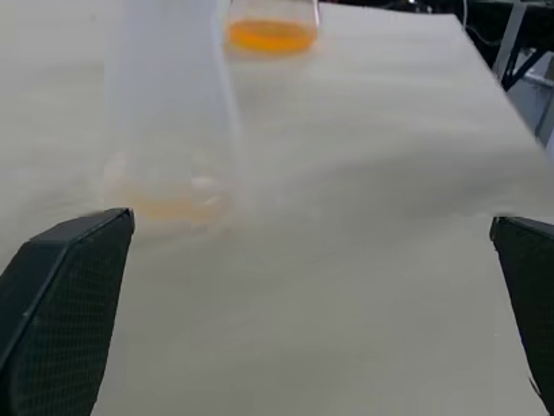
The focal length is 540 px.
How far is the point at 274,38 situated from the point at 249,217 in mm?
310

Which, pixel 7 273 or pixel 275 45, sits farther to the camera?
pixel 275 45

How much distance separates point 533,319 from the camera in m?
0.088

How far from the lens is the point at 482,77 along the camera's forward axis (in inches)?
20.73

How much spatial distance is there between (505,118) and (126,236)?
410mm

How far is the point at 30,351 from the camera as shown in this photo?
62 mm

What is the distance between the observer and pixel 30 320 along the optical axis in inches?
2.46

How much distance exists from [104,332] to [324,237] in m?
0.180

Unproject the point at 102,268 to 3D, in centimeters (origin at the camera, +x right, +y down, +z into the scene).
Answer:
(-2.8, 1.0, 8.5)

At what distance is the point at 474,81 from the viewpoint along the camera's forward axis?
1.679 ft

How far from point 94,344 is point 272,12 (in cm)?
47.8

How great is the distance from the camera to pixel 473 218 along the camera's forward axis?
0.943ft

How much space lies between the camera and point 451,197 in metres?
0.307

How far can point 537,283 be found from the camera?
86 millimetres

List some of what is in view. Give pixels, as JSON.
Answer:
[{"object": "bottle", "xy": [164, 73]}]

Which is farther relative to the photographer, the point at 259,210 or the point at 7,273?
the point at 259,210

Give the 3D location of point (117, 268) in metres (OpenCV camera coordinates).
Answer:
(-0.028, 0.011, 0.093)

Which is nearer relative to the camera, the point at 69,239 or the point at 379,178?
the point at 69,239
